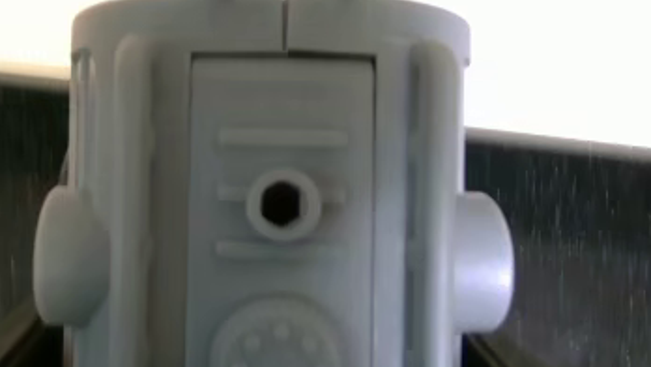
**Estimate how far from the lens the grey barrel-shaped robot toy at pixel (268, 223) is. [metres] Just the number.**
0.061

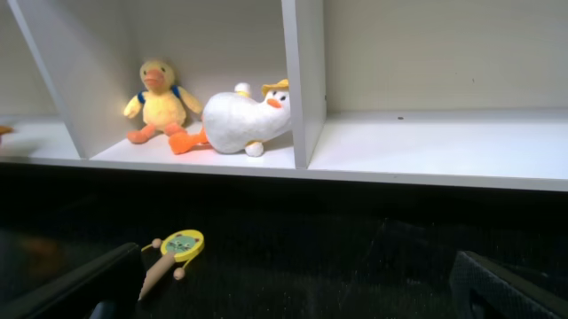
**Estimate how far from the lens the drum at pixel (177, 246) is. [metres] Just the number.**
0.337

